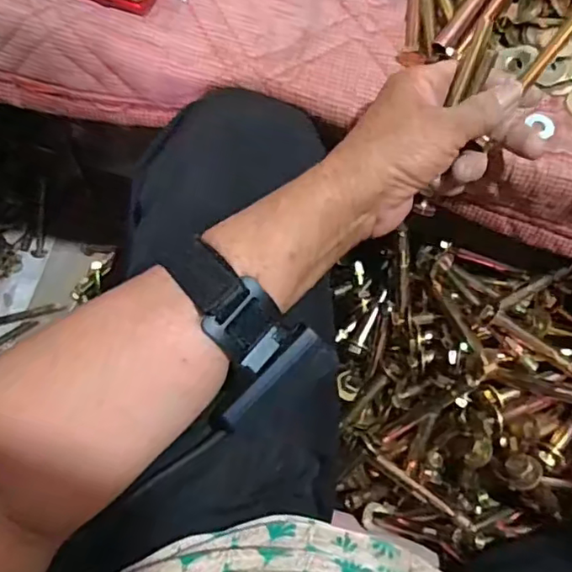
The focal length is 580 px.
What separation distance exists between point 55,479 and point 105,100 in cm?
28.8

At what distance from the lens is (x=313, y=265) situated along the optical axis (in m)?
0.32

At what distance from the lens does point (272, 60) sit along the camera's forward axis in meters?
0.39

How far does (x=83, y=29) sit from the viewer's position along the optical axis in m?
0.40

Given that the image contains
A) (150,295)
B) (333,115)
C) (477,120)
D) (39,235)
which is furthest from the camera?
(39,235)

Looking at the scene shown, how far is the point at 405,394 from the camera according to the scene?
494mm

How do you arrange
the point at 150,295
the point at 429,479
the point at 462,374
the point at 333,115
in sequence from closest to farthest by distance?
the point at 150,295 < the point at 333,115 < the point at 462,374 < the point at 429,479

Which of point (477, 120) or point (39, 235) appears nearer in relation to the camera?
point (477, 120)

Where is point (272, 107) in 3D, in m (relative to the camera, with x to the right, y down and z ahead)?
(-0.009, -0.119, 0.379)

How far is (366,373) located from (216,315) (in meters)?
0.27

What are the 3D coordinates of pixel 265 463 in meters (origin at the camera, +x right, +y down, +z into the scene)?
(-0.013, 0.109, 0.370)

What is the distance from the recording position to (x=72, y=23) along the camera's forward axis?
402mm

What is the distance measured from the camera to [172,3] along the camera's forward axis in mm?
406

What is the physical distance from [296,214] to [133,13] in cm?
21.9

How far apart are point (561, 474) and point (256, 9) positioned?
0.43 m

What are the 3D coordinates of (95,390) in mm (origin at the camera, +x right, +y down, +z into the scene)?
(-85, 46, 264)

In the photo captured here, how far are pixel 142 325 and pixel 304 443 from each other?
18.9cm

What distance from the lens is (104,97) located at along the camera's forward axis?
1.416 ft

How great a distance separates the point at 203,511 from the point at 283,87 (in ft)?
0.88

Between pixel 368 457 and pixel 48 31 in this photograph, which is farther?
pixel 368 457

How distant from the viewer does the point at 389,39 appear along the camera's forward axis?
1.294ft

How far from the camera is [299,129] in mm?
383

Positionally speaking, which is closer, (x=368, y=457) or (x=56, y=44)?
(x=56, y=44)
